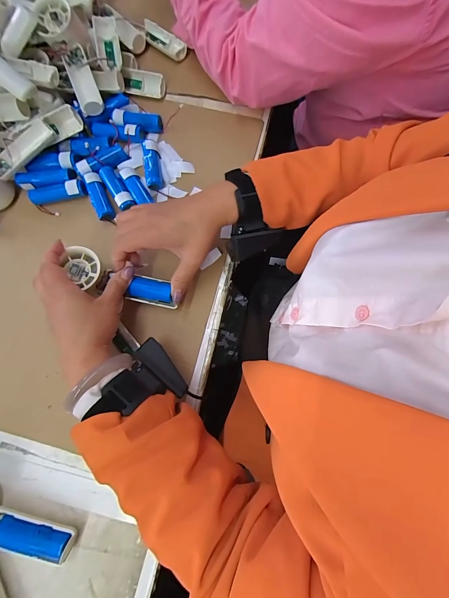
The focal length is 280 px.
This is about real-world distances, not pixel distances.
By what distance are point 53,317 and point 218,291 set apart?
0.607 feet

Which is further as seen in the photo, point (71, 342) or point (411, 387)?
point (71, 342)

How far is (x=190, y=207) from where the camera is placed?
306mm

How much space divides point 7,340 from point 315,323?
0.406m

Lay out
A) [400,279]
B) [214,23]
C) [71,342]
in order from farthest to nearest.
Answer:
[214,23], [71,342], [400,279]

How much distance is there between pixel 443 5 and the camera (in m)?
0.222

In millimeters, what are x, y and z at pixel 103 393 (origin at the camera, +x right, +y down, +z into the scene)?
(-107, 83, 261)

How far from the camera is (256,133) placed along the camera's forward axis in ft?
1.383

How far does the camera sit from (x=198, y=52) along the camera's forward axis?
37.6cm

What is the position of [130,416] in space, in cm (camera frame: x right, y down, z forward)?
(-8.0, 10.1, 25.3)

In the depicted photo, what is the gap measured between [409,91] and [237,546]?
0.490 meters

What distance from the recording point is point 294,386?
20.8cm

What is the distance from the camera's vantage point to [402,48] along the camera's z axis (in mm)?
255

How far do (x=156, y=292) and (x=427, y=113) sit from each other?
41.2 cm

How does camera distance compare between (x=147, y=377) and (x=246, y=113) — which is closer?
(x=147, y=377)

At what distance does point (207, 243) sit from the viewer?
0.315m

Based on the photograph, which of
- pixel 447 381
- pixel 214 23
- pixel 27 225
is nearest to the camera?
pixel 447 381

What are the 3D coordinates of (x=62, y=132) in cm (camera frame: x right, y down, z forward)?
(-23.0, -24.0, 40.1)

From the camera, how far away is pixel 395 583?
122mm

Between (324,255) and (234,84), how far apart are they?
11.61 inches

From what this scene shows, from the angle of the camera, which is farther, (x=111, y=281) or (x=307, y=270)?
(x=111, y=281)

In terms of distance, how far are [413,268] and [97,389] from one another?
269 mm

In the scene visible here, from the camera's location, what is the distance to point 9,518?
0.319m
